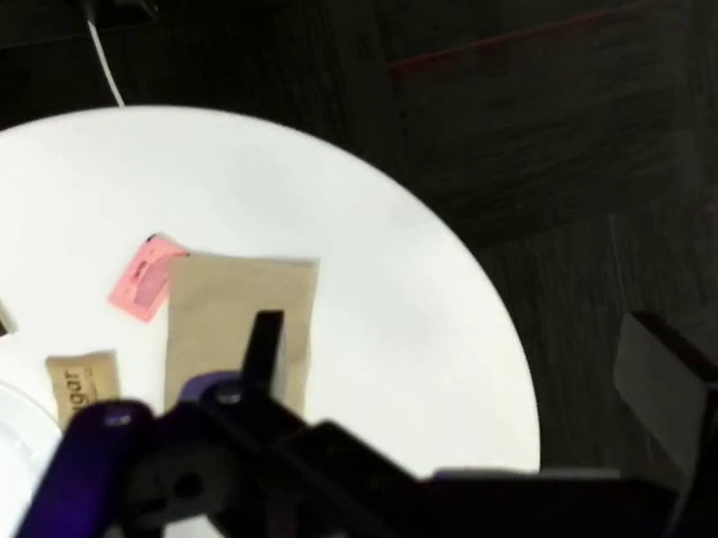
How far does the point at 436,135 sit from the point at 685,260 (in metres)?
0.650

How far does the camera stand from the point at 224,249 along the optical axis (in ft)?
1.505

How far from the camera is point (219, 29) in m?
1.161

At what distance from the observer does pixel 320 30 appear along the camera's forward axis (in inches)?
47.12

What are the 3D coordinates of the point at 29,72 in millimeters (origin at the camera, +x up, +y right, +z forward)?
(355, -598, 1096)

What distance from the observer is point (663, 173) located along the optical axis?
1.385 m

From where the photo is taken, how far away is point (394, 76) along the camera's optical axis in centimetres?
124.0

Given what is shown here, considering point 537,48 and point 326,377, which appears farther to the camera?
point 537,48

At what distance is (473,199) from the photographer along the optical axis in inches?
51.86

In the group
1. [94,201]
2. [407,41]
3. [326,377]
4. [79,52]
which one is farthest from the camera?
[407,41]

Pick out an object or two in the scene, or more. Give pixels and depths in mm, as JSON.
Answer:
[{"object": "dark carpet", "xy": [632, 129], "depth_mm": 1353}, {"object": "sugar packet", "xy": [83, 380], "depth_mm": 453}, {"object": "brown napkin", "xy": [215, 314], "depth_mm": 463}]

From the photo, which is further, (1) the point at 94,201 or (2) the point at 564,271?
(2) the point at 564,271

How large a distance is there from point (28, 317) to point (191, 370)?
0.124 metres

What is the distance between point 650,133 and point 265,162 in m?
1.165

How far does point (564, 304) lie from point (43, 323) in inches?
46.40

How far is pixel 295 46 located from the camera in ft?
3.915

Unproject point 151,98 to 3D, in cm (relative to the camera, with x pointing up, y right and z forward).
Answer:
(32.5, -39.5, 115.9)

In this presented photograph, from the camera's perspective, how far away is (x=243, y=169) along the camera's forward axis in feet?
1.481
